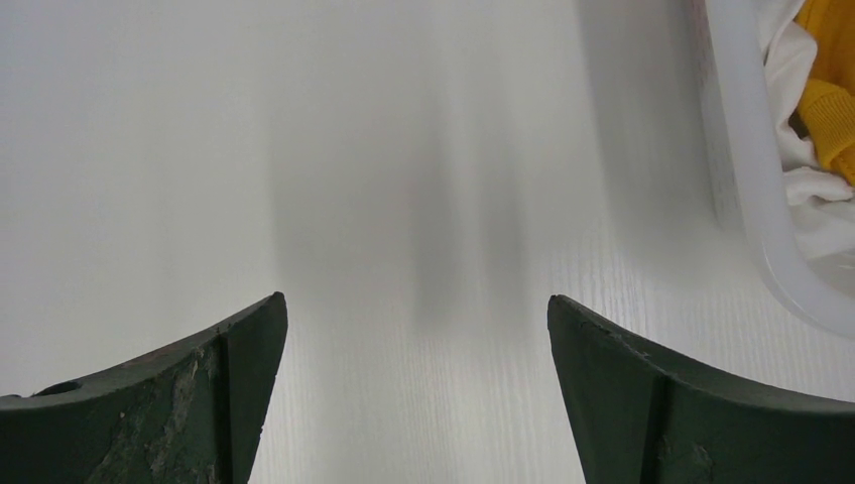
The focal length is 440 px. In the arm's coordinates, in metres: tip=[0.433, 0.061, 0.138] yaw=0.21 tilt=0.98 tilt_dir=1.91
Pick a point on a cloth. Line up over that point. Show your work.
Cloth: pixel (824, 116)
Going straight down, the gripper lands at: (456, 297)
Error right in the picture ≈ 0.142 m
Error up in the picture ≈ 0.067 m
Picture right, in the arm's axes = (cos(yaw), sin(yaw)) = (cos(0.21), sin(0.21)) = (0.978, 0.208)
Picture up, in the arm's axes = (-sin(yaw), cos(yaw)) = (-0.208, 0.978)
Move = error right * picture right + error up * picture up = 0.142 * (0.978, 0.208) + 0.067 * (-0.208, 0.978) = (0.125, 0.095) m
Goal = tip + move = (0.433, 0.061) + (0.125, 0.095) = (0.558, 0.156) m
Length of the move = sqrt(0.125^2 + 0.095^2) = 0.157 m
Lined up to begin with (within 0.02 m)? 0.157 >= 0.02, so no
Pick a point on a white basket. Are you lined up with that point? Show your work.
White basket: pixel (812, 284)
Going straight down, the gripper lands at: (456, 297)
Error right in the picture ≈ 0.126 m
Error up in the picture ≈ 0.007 m
Picture right, in the arm's axes = (cos(yaw), sin(yaw)) = (cos(0.21), sin(0.21)) = (0.978, 0.208)
Picture up, in the arm's axes = (-sin(yaw), cos(yaw)) = (-0.208, 0.978)
Move = error right * picture right + error up * picture up = 0.126 * (0.978, 0.208) + 0.007 * (-0.208, 0.978) = (0.122, 0.033) m
Goal = tip + move = (0.433, 0.061) + (0.122, 0.033) = (0.555, 0.094) m
Length of the move = sqrt(0.122^2 + 0.033^2) = 0.126 m
Lined up (within 0.02 m)? 0.126 >= 0.02, so no
